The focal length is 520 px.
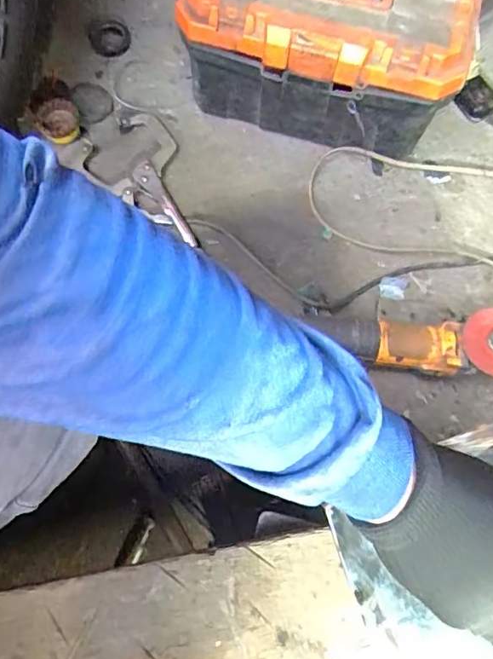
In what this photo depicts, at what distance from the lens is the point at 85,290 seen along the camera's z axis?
0.197 metres

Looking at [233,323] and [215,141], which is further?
[215,141]

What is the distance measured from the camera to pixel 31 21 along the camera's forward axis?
69.0 cm

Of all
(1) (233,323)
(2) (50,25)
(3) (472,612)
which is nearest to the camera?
(1) (233,323)

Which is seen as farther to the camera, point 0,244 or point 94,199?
point 94,199

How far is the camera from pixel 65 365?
0.708 feet

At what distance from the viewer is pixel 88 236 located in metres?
0.197

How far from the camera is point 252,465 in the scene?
26.5 cm

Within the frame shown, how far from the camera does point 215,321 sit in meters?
0.228

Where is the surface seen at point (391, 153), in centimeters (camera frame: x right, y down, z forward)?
(22.9, -28.0, 83.8)

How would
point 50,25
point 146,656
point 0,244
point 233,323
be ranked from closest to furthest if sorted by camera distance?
point 0,244 < point 233,323 < point 146,656 < point 50,25

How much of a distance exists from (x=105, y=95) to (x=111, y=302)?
757 millimetres

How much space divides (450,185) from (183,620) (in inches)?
29.36

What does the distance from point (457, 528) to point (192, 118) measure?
0.762 m

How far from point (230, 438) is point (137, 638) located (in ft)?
0.665

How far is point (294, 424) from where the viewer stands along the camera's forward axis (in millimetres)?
246

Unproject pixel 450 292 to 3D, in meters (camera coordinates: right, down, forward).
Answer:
(0.298, -0.054, 0.778)

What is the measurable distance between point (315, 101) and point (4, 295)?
0.640 m

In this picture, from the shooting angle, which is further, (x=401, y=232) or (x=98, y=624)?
(x=401, y=232)

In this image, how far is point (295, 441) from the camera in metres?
0.250

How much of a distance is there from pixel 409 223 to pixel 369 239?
70 millimetres

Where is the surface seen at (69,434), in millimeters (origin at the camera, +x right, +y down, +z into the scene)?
(-109, 64, 316)

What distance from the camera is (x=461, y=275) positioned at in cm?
78.1
